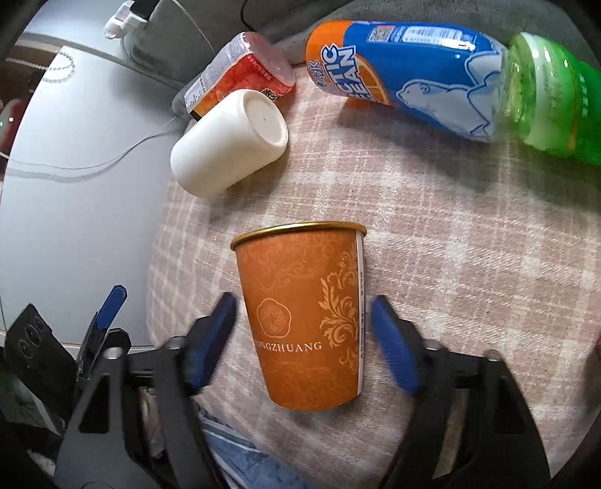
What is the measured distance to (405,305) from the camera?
108 millimetres

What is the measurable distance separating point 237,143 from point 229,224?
0.088 meters

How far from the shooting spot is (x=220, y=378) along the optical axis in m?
0.180

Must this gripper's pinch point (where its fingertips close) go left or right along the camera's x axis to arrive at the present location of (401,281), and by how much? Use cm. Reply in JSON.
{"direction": "right", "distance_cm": 5.1}

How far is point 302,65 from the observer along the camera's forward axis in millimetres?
196

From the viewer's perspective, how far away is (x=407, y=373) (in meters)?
0.064

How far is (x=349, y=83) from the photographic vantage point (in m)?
0.109

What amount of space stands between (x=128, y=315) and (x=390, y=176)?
0.550 m

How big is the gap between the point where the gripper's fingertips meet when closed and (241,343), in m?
0.083

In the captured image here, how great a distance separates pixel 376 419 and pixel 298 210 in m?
0.148

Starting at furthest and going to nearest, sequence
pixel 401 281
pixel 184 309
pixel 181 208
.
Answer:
pixel 181 208 → pixel 184 309 → pixel 401 281

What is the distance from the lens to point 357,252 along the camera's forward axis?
97mm

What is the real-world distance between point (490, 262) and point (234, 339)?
0.623ft

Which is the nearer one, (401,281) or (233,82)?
(401,281)

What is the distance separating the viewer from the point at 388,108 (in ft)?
0.439

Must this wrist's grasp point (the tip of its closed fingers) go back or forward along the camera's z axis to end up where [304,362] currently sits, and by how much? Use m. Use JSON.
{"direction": "back", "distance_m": 0.044}

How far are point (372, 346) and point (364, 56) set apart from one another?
0.152 m

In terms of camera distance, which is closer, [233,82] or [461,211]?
[461,211]

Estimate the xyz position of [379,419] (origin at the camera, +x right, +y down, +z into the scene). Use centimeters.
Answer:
(4.4, 10.3, 9.6)

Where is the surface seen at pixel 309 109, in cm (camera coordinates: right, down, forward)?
(0.6, -11.1, 17.9)

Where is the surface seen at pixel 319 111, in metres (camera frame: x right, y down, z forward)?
(0.015, -0.105, 0.171)

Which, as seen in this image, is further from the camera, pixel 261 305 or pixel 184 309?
pixel 184 309

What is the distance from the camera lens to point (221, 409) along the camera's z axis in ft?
0.570

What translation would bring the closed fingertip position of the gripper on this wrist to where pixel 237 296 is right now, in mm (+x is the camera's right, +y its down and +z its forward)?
(-55, 13, 55)

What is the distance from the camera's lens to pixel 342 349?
3.50 inches

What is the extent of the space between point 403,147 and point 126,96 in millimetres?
504

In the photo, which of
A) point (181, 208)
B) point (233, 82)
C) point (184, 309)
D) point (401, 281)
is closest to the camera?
point (401, 281)
